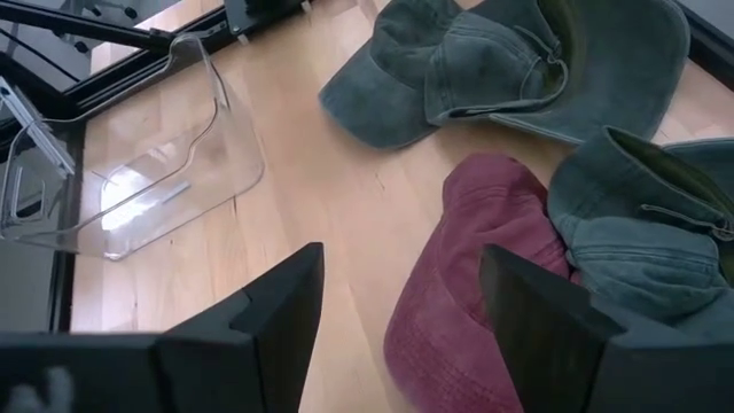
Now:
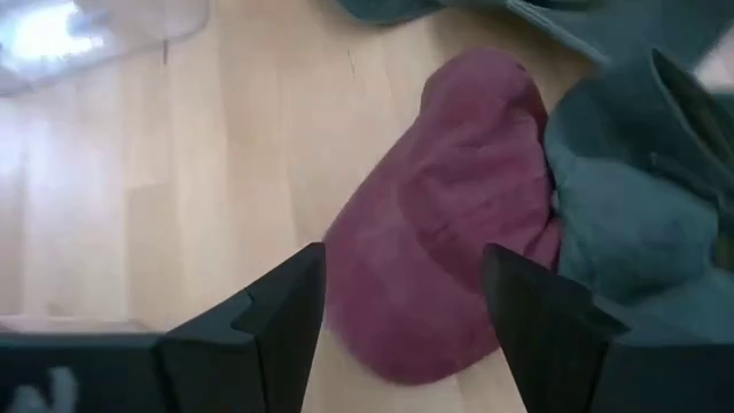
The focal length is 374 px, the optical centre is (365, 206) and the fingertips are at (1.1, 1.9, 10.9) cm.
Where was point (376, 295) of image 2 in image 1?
[442, 368]
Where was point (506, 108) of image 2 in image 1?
[510, 192]
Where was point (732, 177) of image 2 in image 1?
[715, 210]
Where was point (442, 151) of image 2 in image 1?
[468, 236]
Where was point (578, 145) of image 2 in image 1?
[578, 210]
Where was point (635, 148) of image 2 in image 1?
[628, 205]
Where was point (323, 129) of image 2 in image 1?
[368, 238]
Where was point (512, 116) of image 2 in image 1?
[516, 198]
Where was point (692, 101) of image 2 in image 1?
[652, 158]
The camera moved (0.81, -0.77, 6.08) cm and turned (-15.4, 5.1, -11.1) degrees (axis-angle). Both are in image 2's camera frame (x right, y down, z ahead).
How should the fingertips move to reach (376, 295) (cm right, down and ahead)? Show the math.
Same point in image 1: (442, 368)
Lens distortion: small
Without the rotation = (442, 368) rotated by (15.4, -5.1, 11.1) degrees = (383, 266)
Disparity in y = 266 - 295 = -29 px
Pixels from centre = 266 - 206 = 60 px
Depth = (focal length × move down - pixels from centre × move ahead) / disparity = (374 × (-0.77) - 60 × 6.08) / (-29) = (-287.98 - 364.8) / (-29) = -652.78 / (-29) = 22.5 cm
Right of the camera = (x - centre x) × depth / focal length = (376 - 365) × 22.5 / 374 = 0.7 cm
Down from the camera = (y - centre y) × depth / focal length = (295 - 206) × 22.5 / 374 = 5.4 cm
Offset = (right, down, depth) - fingertips = (0.7, 5.4, 22.5) - (1.1, 1.9, 10.9) = (-0.4, 3.5, 11.6) cm
Would the fingertips close on that exact spot? no
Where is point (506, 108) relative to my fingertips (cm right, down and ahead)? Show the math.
Same point in image 1: (510, 192)
Lens distortion: small
Without the rotation = (510, 192) rotated by (15.4, -5.1, 11.1) degrees = (487, 116)
Disparity in x = 487 - 506 = -19 px
Pixels from centre = 487 - 365 = 122 px
Depth = (focal length × move right - pixels from centre × move ahead) / disparity = (374 × 0.81 - 122 × 6.08) / (-19) = (302.94 - 741.76) / (-19) = -438.82 / (-19) = 23.1 cm
Right of the camera = (x - centre x) × depth / focal length = (506 - 365) × 23.1 / 374 = 8.7 cm
Down from the camera = (y - centre y) × depth / focal length = (108 - 206) × 23.1 / 374 = -6.1 cm
Offset = (right, down, depth) - fingertips = (8.7, -6.1, 23.1) - (1.1, 1.9, 10.9) = (7.6, -8.0, 12.2) cm
Would the fingertips close on that exact spot? no
